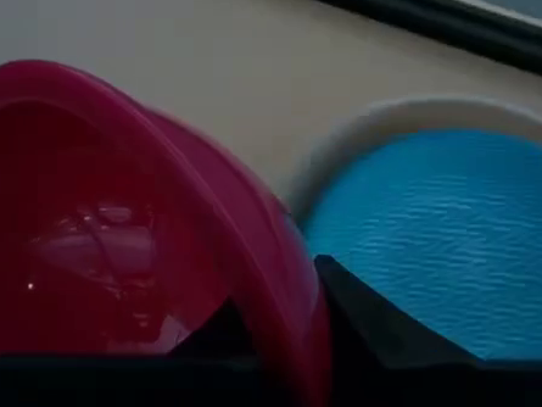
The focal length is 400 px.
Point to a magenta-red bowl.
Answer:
(93, 234)

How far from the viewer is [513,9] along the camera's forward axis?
0.873 ft

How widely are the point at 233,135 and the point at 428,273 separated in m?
0.149

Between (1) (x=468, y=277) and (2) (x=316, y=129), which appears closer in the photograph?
(1) (x=468, y=277)

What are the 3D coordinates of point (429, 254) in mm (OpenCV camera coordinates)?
(67, 22, 171)

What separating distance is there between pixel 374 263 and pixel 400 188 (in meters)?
0.035

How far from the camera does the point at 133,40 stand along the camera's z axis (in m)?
0.280

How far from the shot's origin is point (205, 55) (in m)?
0.275

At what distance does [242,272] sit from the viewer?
2.65 inches

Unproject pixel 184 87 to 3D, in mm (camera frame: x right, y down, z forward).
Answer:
(-60, -81, 270)

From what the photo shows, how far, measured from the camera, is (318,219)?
0.588 ft

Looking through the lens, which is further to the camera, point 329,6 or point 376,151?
point 329,6

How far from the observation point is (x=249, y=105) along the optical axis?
0.869 ft

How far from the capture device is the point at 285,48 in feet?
0.893

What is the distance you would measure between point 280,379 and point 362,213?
0.398 ft

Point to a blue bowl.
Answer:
[447,234]

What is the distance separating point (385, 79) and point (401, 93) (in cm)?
1.4

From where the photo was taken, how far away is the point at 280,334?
0.209ft
